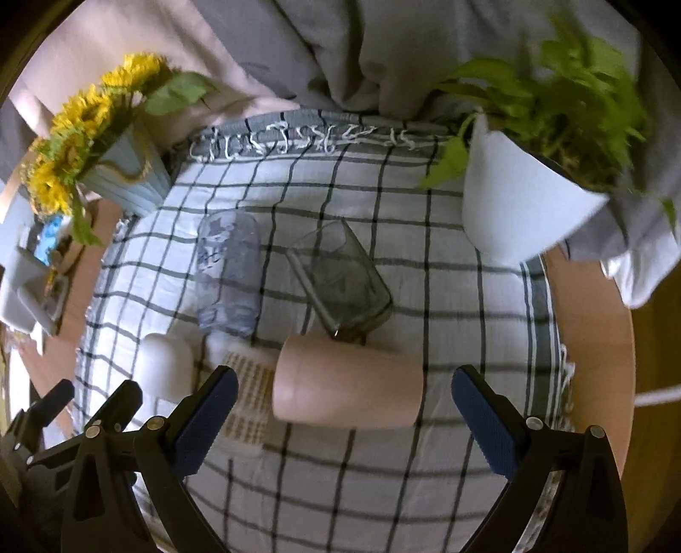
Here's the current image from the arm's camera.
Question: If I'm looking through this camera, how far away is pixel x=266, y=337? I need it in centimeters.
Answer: 25.9 centimeters

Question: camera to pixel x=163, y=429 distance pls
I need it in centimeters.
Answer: 6.1 centimeters

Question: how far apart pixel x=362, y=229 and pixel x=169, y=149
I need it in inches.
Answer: 16.3 inches

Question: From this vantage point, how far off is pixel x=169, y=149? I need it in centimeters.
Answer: 36.2 centimeters

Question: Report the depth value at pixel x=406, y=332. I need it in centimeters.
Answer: 24.7 centimeters

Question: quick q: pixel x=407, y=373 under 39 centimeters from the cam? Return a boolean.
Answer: True

